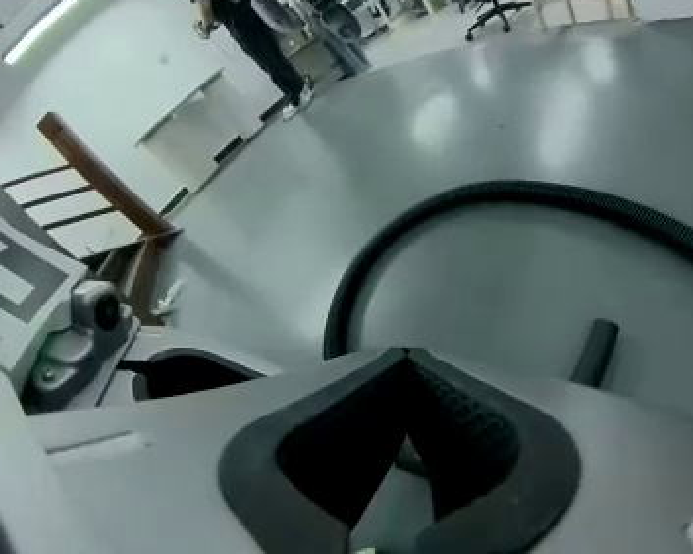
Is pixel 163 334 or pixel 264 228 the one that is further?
pixel 264 228

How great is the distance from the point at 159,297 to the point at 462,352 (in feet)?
5.227

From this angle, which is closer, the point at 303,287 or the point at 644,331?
the point at 644,331

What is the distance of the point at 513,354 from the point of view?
351 mm

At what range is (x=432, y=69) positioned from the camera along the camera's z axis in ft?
3.549

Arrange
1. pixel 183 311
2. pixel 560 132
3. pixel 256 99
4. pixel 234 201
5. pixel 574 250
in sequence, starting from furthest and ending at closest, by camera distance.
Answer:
pixel 256 99, pixel 234 201, pixel 183 311, pixel 560 132, pixel 574 250

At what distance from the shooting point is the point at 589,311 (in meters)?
0.301

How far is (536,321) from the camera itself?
34.7 cm

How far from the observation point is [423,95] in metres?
0.981

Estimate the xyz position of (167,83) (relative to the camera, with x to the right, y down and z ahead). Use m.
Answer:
(-2.081, -1.962, 2.690)

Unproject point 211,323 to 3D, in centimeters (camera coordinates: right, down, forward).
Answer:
(-43.5, 15.7, 97.5)

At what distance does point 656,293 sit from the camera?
0.245 meters

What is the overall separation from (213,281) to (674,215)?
1.333 meters

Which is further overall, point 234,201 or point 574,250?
point 234,201

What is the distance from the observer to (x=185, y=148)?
2.704 meters

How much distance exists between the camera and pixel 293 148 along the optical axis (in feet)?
5.356

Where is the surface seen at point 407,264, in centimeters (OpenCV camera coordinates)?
(11.5, -2.2, 56.3)

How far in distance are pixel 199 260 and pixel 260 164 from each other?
0.811 m

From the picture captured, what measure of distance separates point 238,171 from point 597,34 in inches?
93.13

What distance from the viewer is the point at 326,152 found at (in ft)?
4.040

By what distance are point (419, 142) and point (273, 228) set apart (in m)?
0.600

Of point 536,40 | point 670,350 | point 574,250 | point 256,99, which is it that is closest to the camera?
point 670,350

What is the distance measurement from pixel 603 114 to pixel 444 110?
1.646 ft
